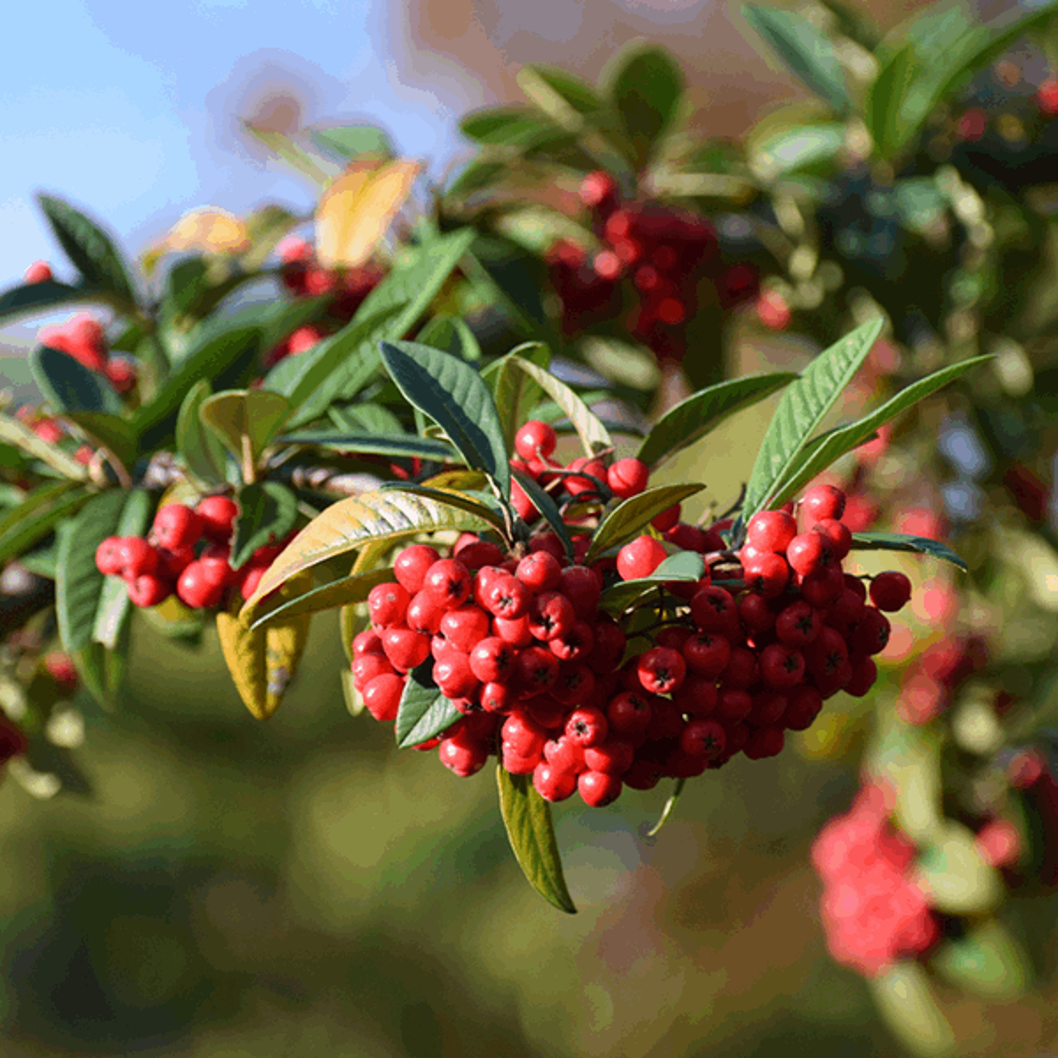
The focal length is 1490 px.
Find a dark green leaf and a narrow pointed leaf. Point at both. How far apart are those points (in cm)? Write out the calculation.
Dark green leaf: pixel (804, 413), depth ≈ 27.2 cm
Narrow pointed leaf: pixel (533, 838), depth ≈ 27.1 cm
Offset across the image ≈ 9.2 cm
Depth offset = 27.2 − 27.1 = 0.1 cm
Total distance = √(offset across the image² + depth offset²) = √(9.2² + 0.1²) = 9.2 cm
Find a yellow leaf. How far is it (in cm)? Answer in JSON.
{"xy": [263, 653], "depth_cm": 30.3}
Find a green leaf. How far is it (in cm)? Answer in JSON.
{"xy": [364, 529], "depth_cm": 25.7}
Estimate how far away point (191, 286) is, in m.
0.440
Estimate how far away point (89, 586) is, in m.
0.316
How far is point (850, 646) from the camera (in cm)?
26.6
